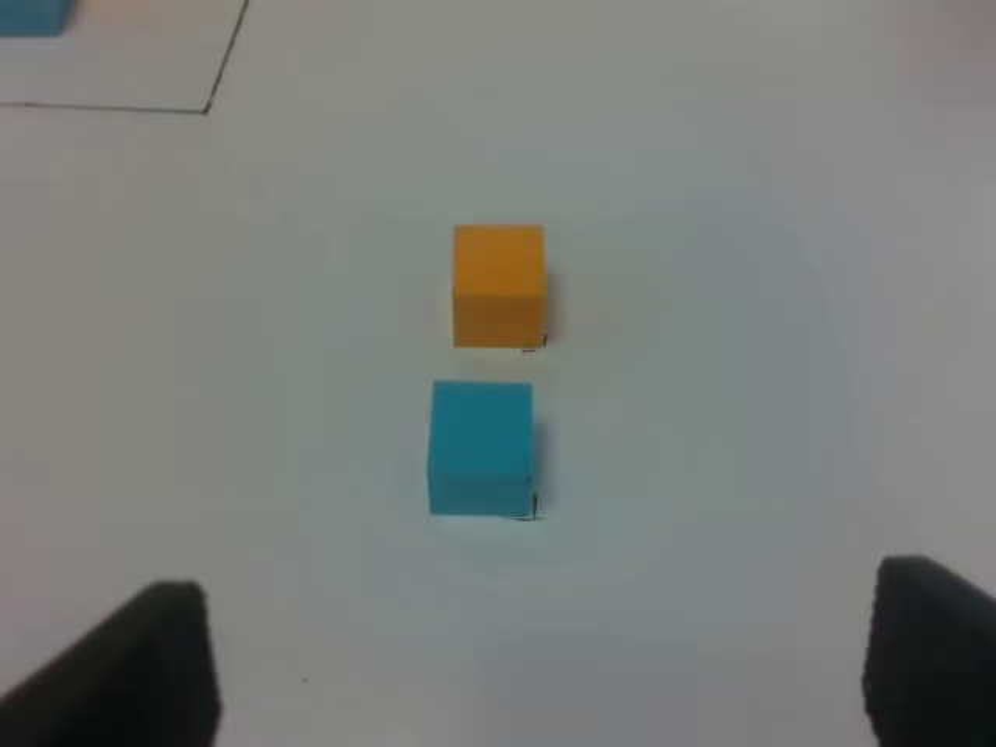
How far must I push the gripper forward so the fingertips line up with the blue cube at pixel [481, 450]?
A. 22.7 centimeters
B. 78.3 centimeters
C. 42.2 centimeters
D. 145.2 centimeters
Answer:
A
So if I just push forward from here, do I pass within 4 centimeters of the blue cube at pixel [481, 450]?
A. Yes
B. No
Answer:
B
